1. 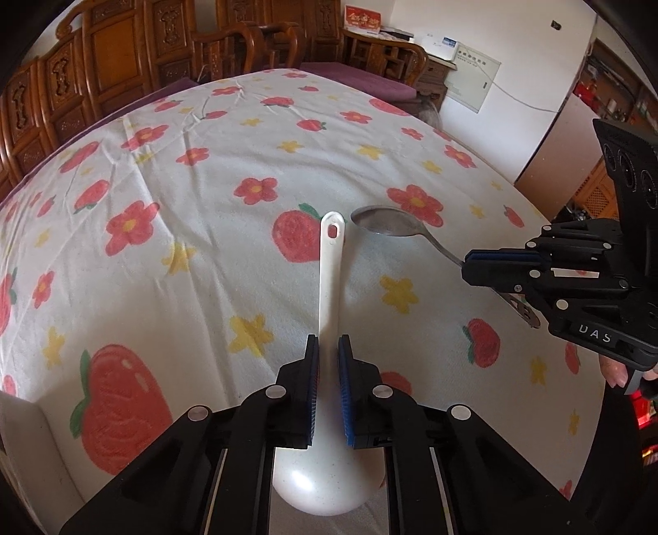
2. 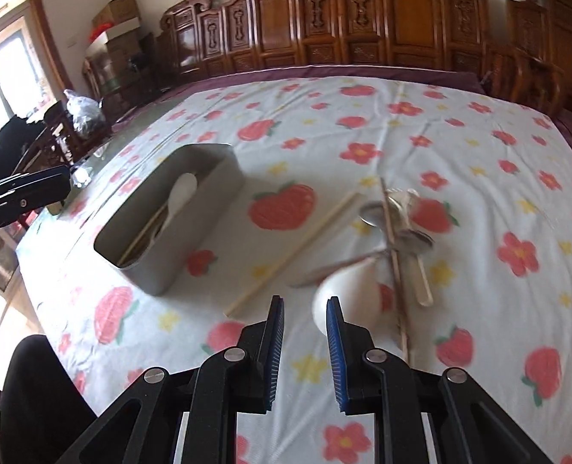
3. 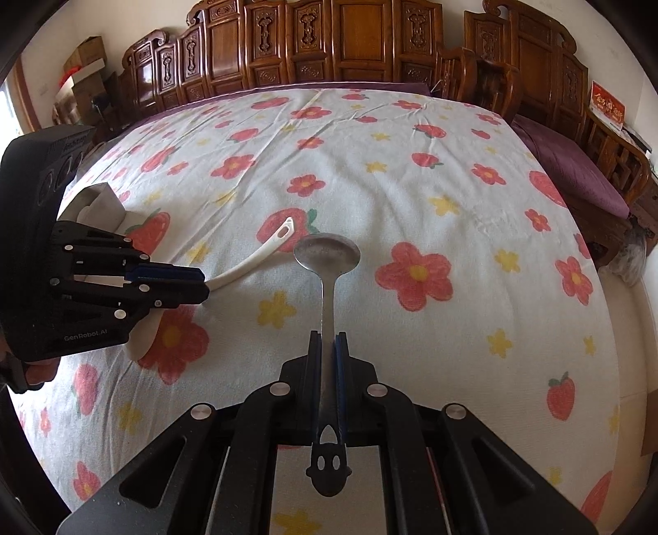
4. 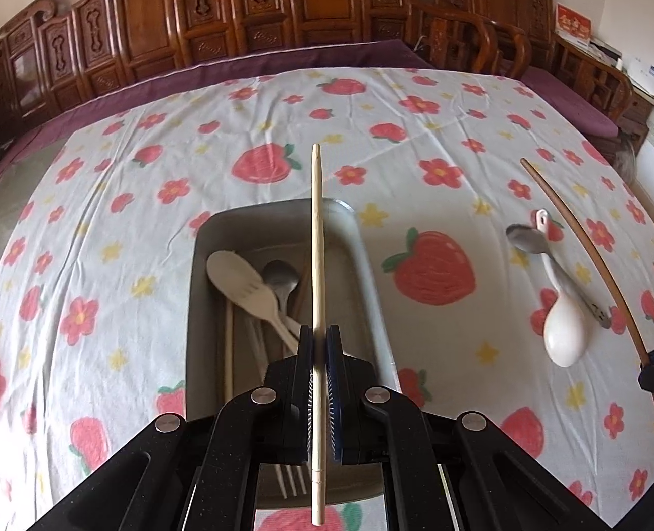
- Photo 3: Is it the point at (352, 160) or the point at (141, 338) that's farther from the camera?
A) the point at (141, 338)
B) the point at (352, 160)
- B
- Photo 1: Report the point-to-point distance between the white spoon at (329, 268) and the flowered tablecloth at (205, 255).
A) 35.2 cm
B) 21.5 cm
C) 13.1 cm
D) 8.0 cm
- D
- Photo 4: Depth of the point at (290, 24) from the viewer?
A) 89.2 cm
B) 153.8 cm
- A
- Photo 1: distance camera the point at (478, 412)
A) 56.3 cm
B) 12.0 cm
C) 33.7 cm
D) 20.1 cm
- B
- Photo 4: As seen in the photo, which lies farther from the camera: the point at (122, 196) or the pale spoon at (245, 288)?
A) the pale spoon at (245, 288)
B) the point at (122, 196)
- B
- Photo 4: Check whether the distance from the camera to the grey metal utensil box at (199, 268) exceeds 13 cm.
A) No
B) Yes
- B
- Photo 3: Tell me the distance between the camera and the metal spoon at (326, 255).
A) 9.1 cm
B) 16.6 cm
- B
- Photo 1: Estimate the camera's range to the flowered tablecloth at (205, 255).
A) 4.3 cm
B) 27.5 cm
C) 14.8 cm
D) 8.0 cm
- C
